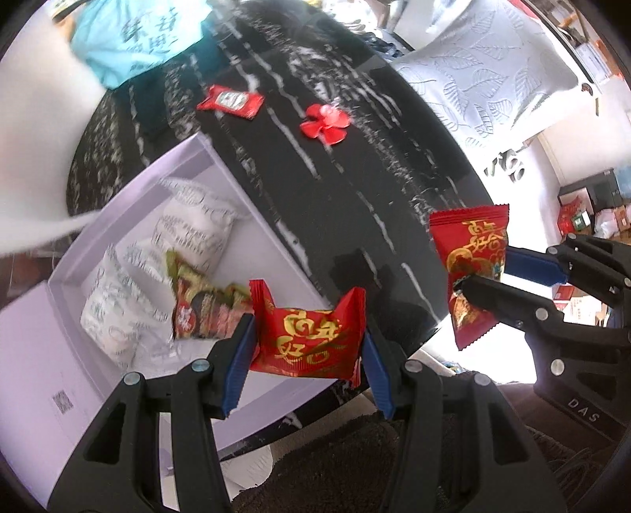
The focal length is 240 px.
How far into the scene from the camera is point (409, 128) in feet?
0.945

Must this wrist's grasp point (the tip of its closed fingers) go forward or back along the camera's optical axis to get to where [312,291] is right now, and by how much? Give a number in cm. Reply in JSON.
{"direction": "forward", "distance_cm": 12.8}

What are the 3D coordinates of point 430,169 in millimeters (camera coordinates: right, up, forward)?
(159, 118, 284)

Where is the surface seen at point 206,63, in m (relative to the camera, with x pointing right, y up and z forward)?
(-0.181, 0.329, 0.282)

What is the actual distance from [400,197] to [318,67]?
0.239 m

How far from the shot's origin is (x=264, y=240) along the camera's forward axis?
263 mm

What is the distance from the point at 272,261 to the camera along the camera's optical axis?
262mm

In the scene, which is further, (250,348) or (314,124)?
(314,124)

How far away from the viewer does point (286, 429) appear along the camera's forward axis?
0.234 m

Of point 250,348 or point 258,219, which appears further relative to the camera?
point 258,219

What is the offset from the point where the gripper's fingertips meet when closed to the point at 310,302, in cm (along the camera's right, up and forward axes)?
(-0.1, -1.4, 12.7)

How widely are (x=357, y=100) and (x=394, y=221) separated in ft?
0.604

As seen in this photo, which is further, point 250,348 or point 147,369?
point 147,369

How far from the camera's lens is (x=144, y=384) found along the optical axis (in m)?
0.062

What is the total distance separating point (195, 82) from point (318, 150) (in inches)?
9.48

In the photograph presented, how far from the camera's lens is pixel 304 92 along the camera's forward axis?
283 mm

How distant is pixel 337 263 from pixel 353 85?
26.3 cm

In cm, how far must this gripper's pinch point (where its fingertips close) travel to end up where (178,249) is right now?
16.3

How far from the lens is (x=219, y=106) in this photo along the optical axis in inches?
10.79

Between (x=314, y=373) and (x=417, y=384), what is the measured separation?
0.182 ft

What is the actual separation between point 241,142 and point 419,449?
318mm

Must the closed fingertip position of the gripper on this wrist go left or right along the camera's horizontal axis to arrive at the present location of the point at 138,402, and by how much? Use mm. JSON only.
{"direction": "left", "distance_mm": 56}

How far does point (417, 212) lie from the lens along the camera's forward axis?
278mm

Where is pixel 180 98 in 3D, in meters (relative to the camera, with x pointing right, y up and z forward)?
(-0.203, 0.243, 0.272)

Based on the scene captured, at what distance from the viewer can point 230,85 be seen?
0.280 meters
